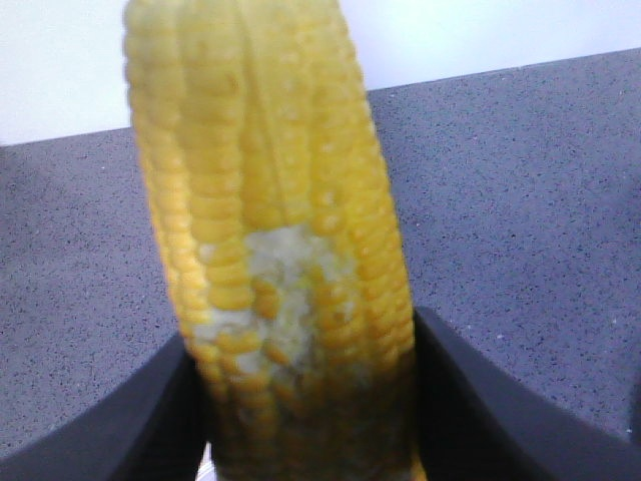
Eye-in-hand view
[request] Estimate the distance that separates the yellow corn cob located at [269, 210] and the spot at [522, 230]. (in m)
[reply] 0.395 m
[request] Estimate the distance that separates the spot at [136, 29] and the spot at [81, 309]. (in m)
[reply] 0.438 m
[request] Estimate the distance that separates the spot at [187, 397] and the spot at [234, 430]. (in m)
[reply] 0.012 m
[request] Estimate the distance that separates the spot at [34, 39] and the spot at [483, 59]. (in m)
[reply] 0.413 m
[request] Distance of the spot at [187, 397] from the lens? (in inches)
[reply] 3.6 in
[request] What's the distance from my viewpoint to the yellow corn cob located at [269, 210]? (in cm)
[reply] 8.7 cm
